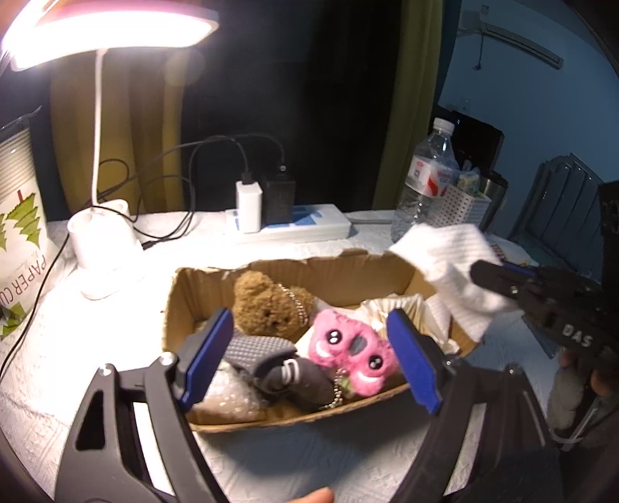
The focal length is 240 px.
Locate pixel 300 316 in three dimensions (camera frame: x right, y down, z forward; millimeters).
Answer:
(-6, 58, 202)

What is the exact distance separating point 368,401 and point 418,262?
0.327 ft

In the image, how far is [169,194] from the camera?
43.8 centimetres

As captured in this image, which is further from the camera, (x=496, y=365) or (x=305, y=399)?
(x=496, y=365)

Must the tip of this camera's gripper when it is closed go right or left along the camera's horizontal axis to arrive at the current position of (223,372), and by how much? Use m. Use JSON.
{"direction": "left", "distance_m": 0.058}

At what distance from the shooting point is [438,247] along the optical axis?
0.481 ft

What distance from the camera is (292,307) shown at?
0.648ft

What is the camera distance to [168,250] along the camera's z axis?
0.930ft

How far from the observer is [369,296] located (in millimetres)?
262

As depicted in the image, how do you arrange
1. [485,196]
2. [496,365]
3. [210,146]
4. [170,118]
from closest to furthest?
[496,365], [170,118], [485,196], [210,146]

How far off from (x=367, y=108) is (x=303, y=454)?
3.179 ft

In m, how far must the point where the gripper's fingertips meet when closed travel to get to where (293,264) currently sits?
0.082

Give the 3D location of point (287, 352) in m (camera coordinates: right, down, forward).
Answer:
(-0.014, 0.068, 0.147)

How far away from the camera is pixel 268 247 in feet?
1.052

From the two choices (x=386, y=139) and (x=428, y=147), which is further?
(x=386, y=139)

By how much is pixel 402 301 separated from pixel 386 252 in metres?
0.054

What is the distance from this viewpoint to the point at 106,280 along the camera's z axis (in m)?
0.204

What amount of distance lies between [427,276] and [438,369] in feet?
0.296

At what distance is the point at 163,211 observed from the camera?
17.88 inches

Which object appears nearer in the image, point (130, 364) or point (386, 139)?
point (130, 364)

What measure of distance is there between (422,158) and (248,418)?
0.371 m

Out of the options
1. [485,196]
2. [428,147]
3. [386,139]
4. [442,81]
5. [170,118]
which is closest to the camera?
[428,147]

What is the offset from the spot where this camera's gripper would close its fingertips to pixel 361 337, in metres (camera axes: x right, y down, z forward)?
(0.039, 0.029, 0.031)

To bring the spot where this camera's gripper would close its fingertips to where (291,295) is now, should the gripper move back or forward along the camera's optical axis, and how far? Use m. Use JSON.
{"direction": "forward", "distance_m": 0.072}

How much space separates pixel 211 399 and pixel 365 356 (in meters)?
0.110

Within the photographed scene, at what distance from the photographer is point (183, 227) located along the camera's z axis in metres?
0.324

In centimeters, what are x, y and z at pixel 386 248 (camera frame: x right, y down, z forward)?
(13.0, -0.2, 37.6)
